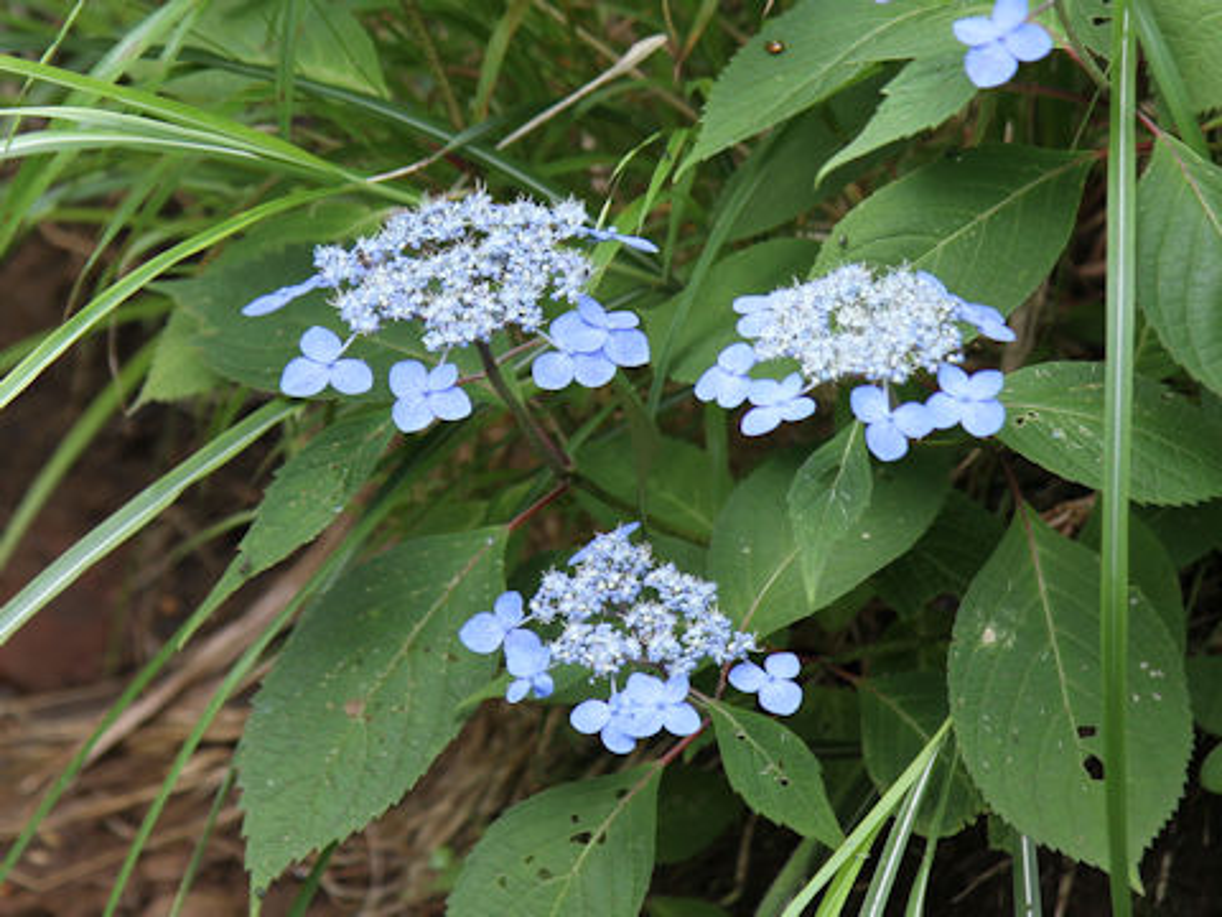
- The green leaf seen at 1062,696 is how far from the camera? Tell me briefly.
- Depth: 19.7 inches.
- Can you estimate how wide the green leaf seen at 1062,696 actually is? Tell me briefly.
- The green leaf seen at 1062,696: about 2.2 inches.
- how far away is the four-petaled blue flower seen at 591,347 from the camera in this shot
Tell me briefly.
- 18.9 inches from the camera.
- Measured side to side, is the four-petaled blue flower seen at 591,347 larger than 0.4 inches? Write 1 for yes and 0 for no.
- 1
